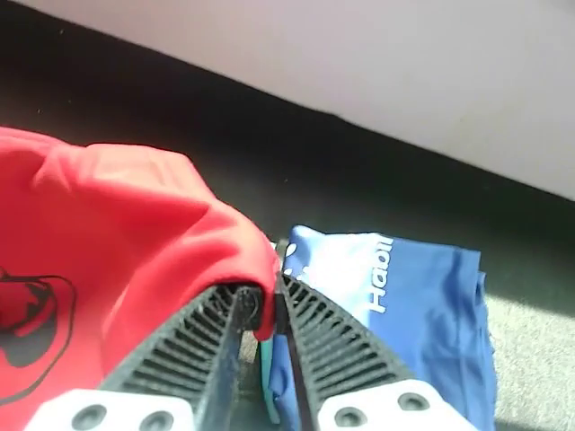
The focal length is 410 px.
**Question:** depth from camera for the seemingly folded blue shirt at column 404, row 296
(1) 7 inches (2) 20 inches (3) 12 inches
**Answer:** 3

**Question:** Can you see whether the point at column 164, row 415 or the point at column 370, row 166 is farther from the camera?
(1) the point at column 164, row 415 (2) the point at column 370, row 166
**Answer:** 2

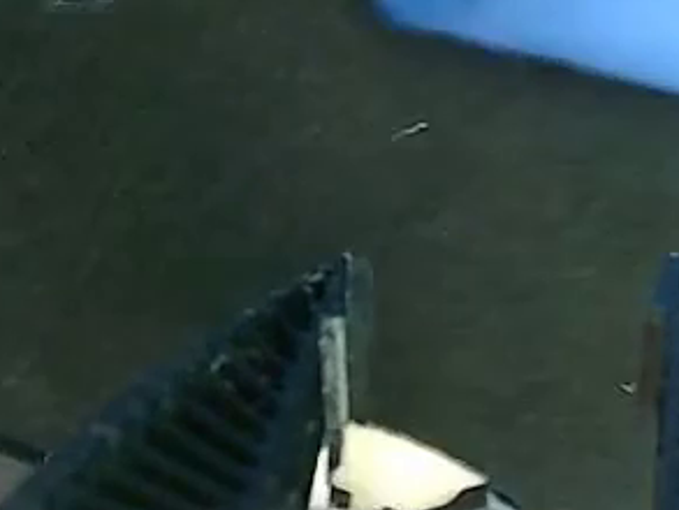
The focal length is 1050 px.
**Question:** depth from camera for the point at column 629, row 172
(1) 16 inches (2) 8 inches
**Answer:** 2

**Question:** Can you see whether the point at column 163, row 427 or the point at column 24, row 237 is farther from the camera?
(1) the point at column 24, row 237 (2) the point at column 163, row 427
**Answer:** 1

